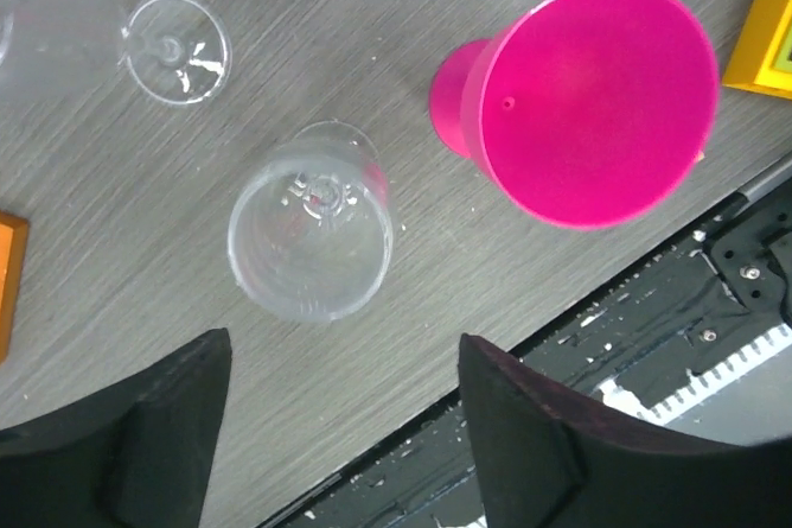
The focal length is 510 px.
**Tell me the gap between the fingertips and the pink bowl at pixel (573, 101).
[a] 27.3 centimeters
[b] 16.2 centimeters**
[b] 16.2 centimeters

